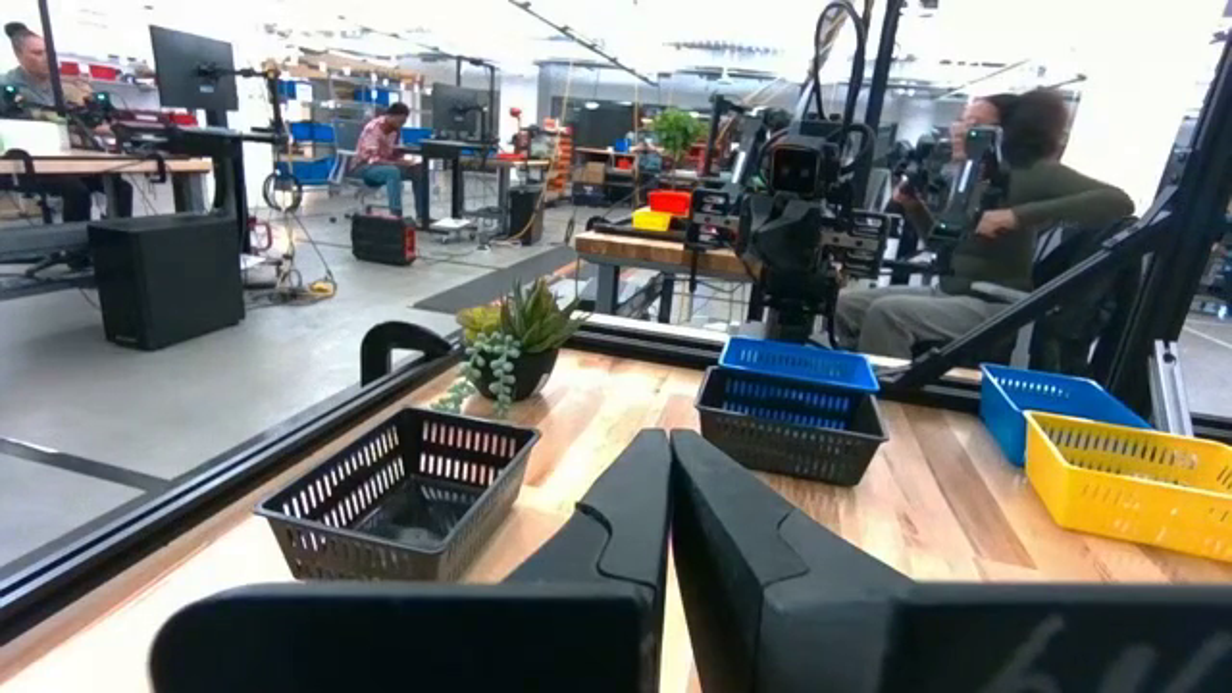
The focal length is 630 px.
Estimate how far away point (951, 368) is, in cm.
70.9
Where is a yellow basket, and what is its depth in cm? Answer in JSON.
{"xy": [1130, 484], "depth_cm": 44.7}
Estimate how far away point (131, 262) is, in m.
2.44
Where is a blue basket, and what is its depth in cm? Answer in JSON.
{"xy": [1067, 395], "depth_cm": 64.2}
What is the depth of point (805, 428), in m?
0.49
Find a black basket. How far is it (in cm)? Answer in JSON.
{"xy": [794, 426], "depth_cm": 49.2}
